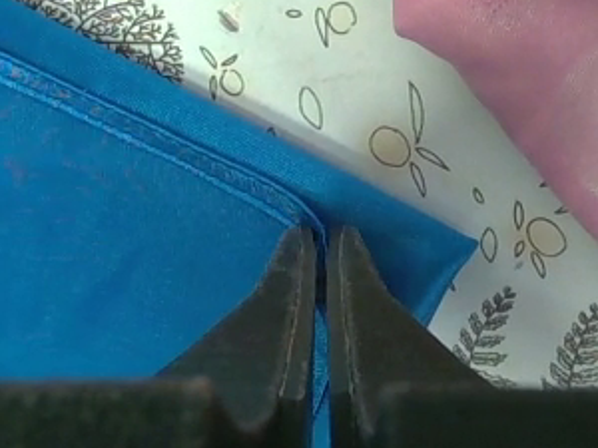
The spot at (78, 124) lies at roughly 17.5 cm from the camera.
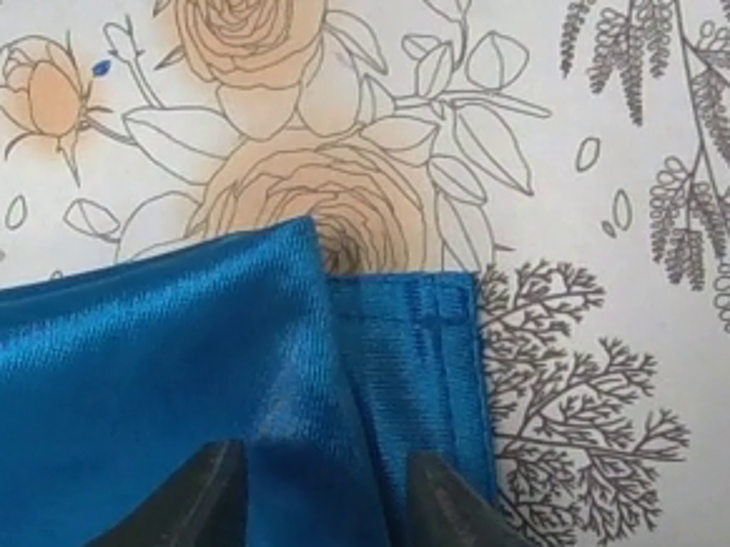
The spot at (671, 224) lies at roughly 15.5 cm from the camera.
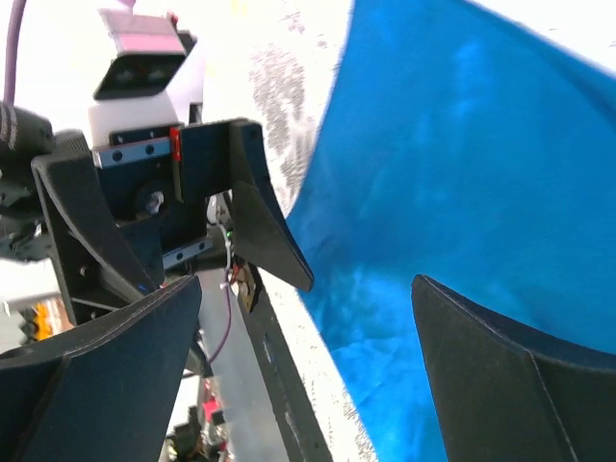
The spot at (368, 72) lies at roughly 22.6 cm from the camera.
